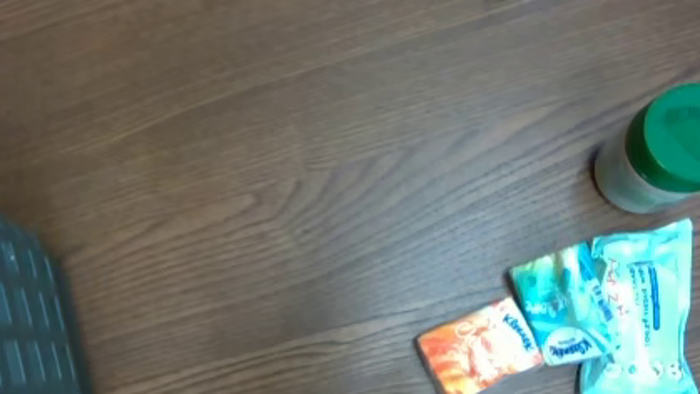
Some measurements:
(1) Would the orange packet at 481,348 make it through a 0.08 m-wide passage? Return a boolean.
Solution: True
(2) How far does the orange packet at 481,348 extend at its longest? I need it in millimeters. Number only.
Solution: 73
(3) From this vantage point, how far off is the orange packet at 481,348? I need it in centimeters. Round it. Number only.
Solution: 37
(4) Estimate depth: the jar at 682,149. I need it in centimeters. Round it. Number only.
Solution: 33
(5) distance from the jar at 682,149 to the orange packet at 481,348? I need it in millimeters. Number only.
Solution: 176
